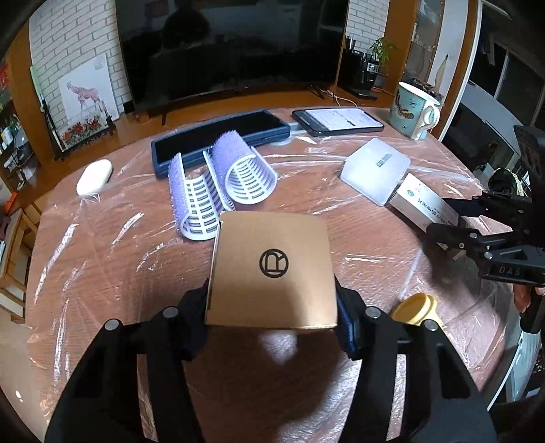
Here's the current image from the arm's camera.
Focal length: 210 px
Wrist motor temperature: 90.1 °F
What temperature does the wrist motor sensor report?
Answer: 90.1 °F
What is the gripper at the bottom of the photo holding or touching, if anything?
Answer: It is holding a tan box with a small dark symbol on it.
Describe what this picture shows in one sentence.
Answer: A black gripper holds a tan box over a shiny brown tabletop with purple curved pieces, white and silver blocks, a tray and a mug, while another black gripper is at the right and a large dark screen stands behind.
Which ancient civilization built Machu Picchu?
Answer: The Inca civilization built Machu Picchu.
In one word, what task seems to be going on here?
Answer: Grasping
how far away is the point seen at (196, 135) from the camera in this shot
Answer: 21.0 centimeters
